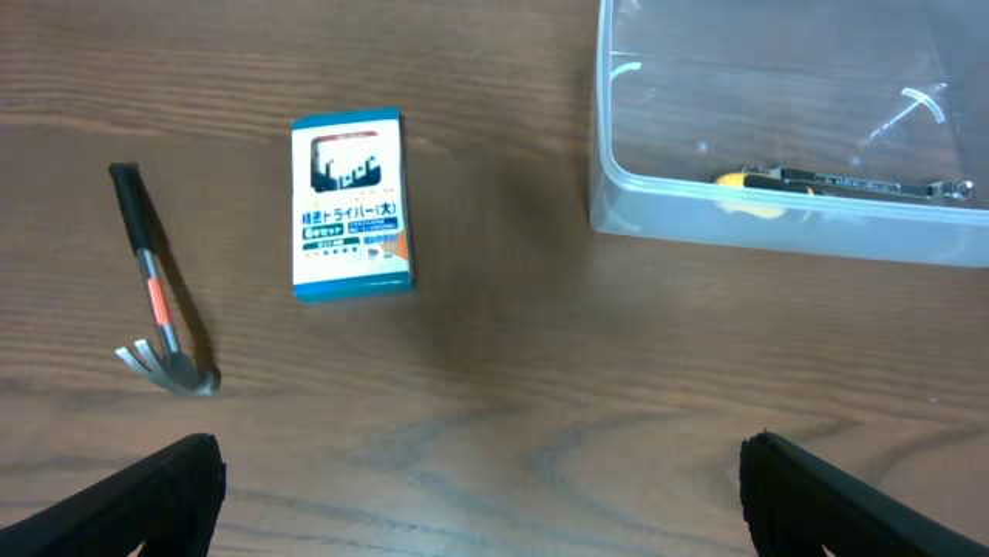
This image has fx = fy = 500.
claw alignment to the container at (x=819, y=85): right 26.2 cm / up 3.5 cm
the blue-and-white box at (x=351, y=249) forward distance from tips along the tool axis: 23.5 cm
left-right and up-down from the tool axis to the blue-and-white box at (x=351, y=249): left 9.6 cm / down 5.6 cm
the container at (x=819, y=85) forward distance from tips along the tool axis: 36.3 cm
